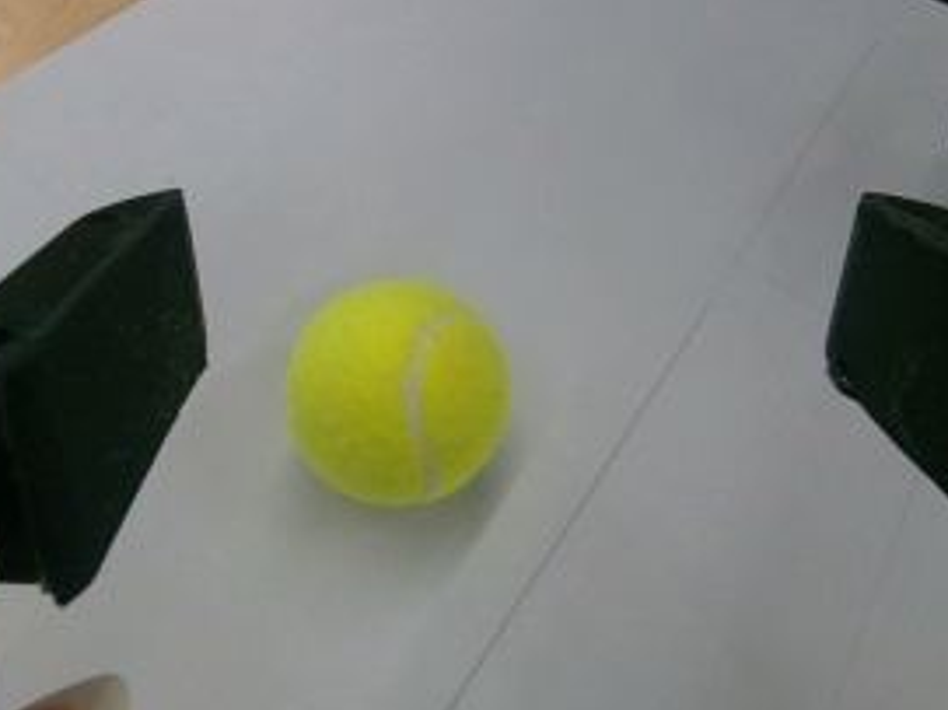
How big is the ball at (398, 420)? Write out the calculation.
Actual size: about 6.2 cm
Edge pixels: (398, 281), (398, 505)
Size in the image = 505 - 281 = 224 px
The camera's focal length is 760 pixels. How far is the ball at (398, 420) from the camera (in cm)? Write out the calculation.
Distance from the camera = focal length * actual size / size in the image = 760 * 6.2 / 224 = 21.0 cm
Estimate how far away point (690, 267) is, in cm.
31.0
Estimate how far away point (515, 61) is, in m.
0.37
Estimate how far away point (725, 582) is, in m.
0.24
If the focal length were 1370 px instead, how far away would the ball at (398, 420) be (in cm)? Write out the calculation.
Distance from the camera = focal length * actual size / size in the image = 1370 * 6.2 / 224 = 37.9 cm
